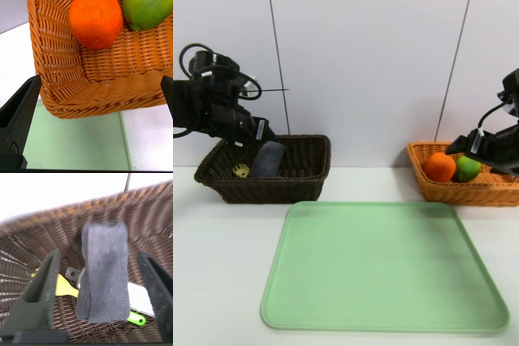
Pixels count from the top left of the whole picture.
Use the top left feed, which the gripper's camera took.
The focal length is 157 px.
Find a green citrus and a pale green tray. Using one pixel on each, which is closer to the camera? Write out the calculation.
Green citrus: pixel (148, 12), depth ~ 18.2 cm
Pale green tray: pixel (66, 144), depth ~ 27.4 cm
Compare the depths: 18.2 < 27.4
Closer to the camera: green citrus
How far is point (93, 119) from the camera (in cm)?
26.0
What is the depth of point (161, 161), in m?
0.225
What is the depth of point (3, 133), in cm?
6.9
